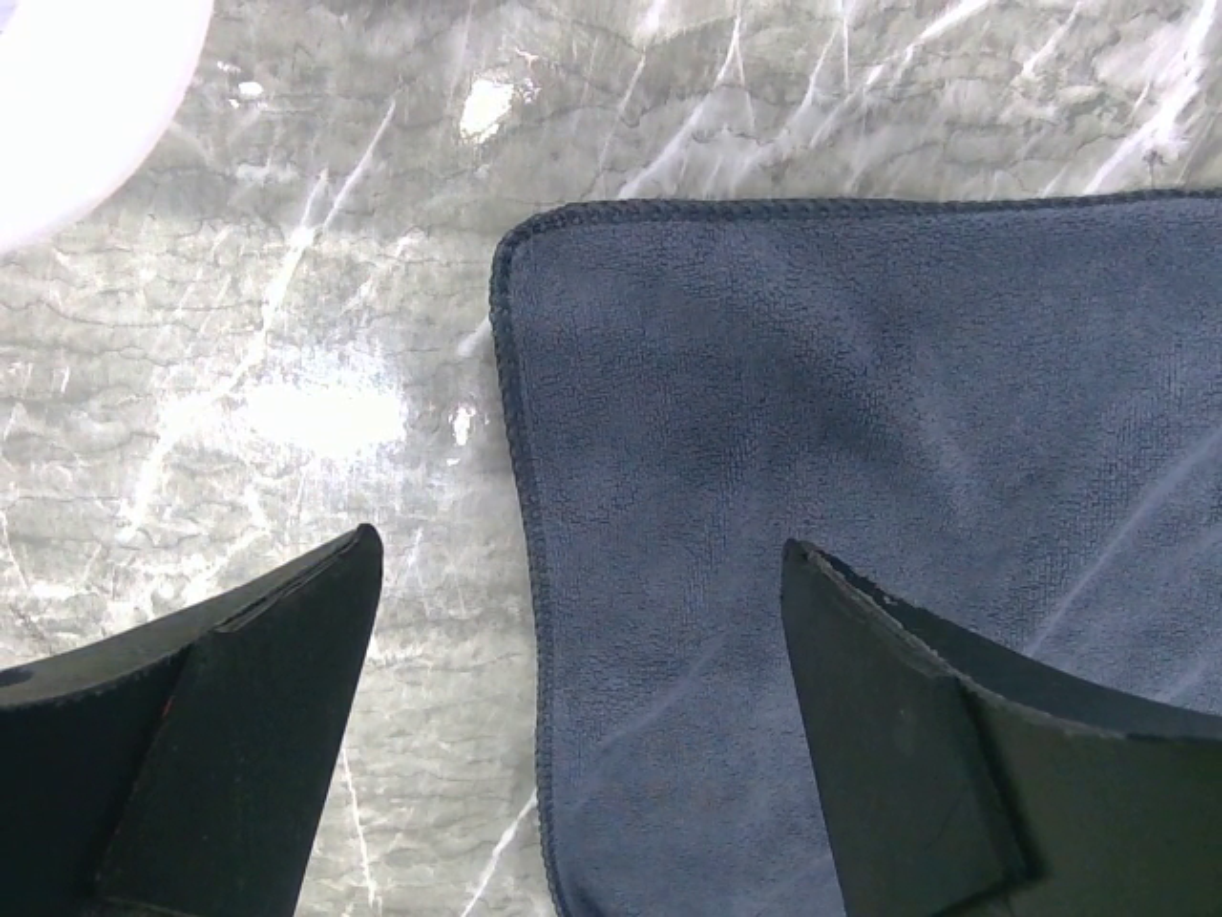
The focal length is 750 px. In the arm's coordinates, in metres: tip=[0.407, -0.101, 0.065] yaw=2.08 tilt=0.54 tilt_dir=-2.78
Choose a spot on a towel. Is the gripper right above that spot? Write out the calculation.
Towel: at (860, 383)
Spot straight below the gripper: (570, 463)
Gap right in the image ≈ 0.075 m
Gap up in the image ≈ 0.022 m
Image right, in the arm's axes = (cos(yaw), sin(yaw)) = (cos(2.08), sin(2.08)) = (-0.487, 0.873)
Image up, in the arm's axes = (-sin(yaw), cos(yaw)) = (-0.873, -0.487)
Move = gap right × image right + gap up × image up = 0.075 × (-0.487, 0.873) + 0.022 × (-0.873, -0.487) = (-0.056, 0.055) m
Target = tip + move = (0.407, -0.101) + (-0.056, 0.055) = (0.351, -0.046) m
Distance to move = √((-0.056)² + 0.055²) = 0.078 m
Lined up (within 0.02 m)? 0.078 ≥ 0.02, so no
